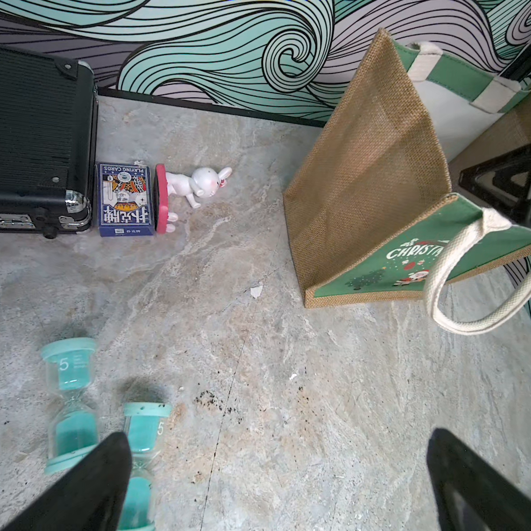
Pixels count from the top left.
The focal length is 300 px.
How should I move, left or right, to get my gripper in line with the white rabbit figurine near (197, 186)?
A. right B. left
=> B. left
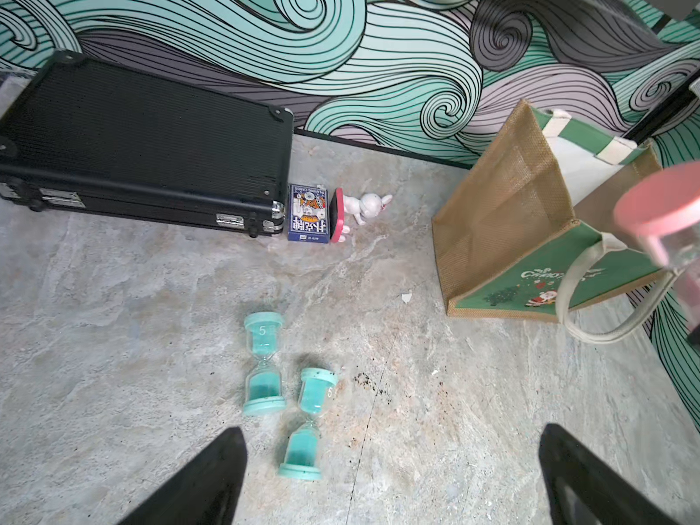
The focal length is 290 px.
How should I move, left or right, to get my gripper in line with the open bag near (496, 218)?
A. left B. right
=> B. right
